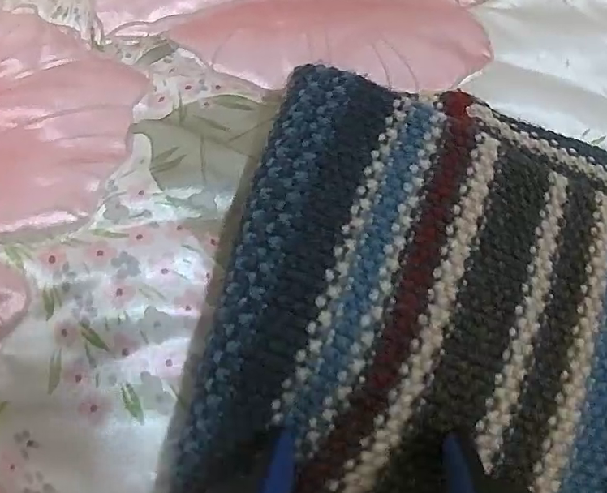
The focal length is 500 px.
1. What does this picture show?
A striped knitted item in blue, cream, red and dark tones lies on a shiny floral bedspread, with two blue gripper tips at the bottom edge.
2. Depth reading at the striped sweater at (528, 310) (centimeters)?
12.5
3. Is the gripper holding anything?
No, nothing appears to be held.
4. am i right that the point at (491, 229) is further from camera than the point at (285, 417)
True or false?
true
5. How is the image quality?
Slightly soft, with adequate lighting.
